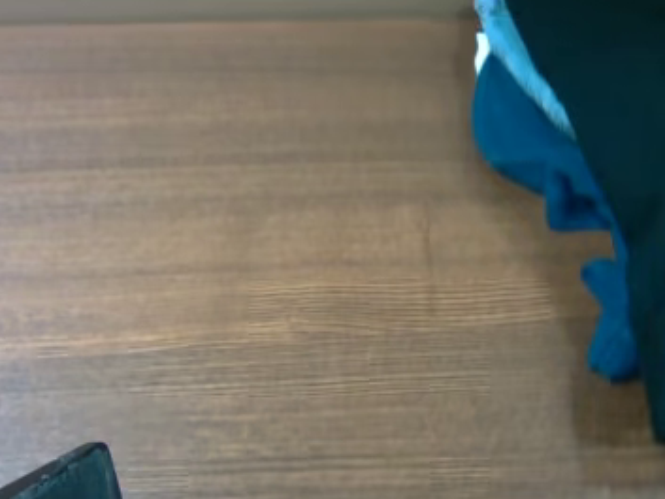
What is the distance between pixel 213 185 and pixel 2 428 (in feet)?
0.585

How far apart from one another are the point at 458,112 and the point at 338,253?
0.177 meters

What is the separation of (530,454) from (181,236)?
224 mm

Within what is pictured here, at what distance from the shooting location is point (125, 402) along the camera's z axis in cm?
28.4

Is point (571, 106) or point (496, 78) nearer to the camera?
point (571, 106)

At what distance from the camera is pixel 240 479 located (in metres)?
0.252

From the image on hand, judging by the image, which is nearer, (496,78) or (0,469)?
(0,469)

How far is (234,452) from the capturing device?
260 millimetres

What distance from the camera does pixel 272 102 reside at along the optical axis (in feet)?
1.545

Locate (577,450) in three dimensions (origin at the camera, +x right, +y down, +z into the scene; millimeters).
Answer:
(104, 86, 247)

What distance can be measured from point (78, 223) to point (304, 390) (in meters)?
0.182

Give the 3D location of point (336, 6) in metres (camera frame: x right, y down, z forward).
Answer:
(0.006, -0.229, 0.582)

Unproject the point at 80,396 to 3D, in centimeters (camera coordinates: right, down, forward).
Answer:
(-10.9, 6.5, 28.7)

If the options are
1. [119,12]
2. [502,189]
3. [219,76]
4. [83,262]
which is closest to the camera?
[83,262]

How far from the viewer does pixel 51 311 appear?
0.326 m

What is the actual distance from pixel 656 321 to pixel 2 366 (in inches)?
11.52

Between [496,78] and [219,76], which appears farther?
[219,76]

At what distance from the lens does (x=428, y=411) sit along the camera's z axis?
0.878ft

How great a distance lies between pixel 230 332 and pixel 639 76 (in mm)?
259

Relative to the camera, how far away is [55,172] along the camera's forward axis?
0.415m

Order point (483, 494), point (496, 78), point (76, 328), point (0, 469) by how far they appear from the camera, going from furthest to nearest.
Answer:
point (496, 78) → point (76, 328) → point (0, 469) → point (483, 494)

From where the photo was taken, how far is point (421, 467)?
0.815 ft

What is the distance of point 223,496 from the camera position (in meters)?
0.247
